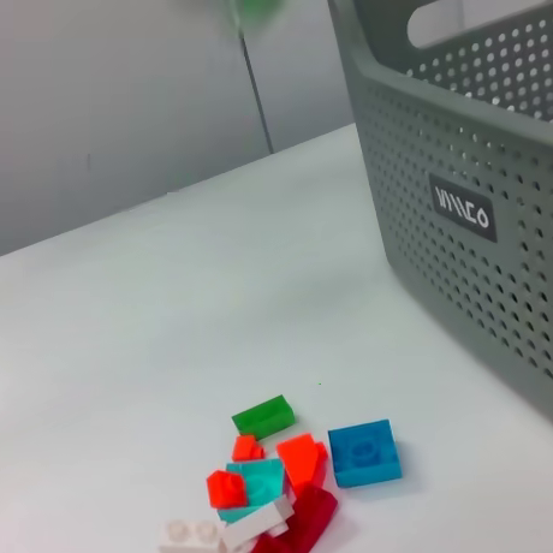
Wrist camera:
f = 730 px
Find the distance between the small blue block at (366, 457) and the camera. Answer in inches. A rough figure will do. 14 in
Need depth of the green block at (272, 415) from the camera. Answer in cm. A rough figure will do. 40 cm
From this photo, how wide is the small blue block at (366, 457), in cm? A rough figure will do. 3 cm
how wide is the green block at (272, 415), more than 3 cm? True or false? False
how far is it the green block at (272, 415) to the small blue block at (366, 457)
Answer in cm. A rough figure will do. 7 cm
